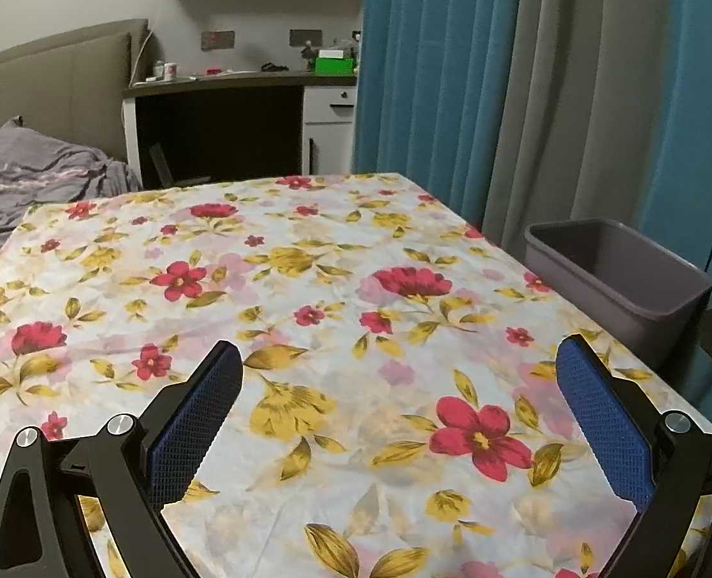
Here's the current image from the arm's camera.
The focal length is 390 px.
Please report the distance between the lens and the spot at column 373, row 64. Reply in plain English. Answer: In camera coordinates, the spot at column 373, row 64 has a depth of 119.4 centimetres.
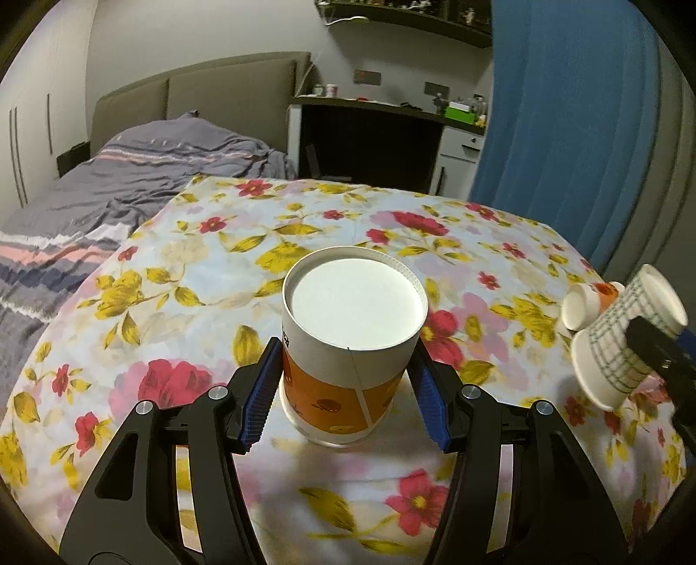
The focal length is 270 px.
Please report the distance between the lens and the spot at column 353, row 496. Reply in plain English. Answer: In camera coordinates, the spot at column 353, row 496 has a depth of 10.5 centimetres.
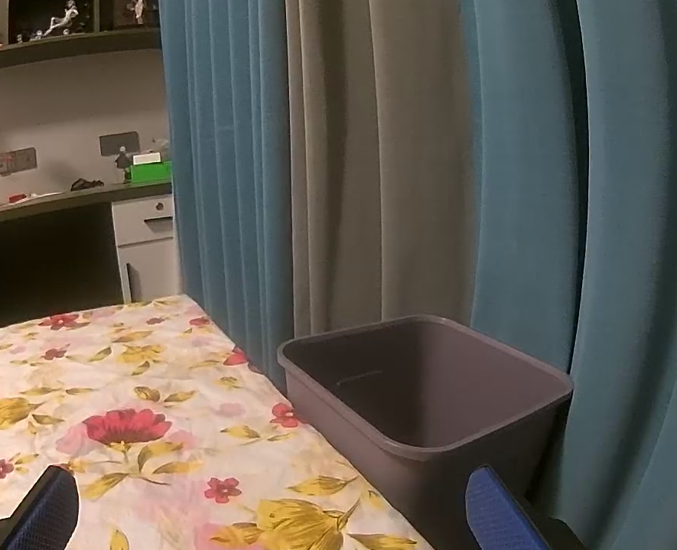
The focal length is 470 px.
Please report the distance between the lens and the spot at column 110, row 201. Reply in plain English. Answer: In camera coordinates, the spot at column 110, row 201 has a depth of 139.7 centimetres.
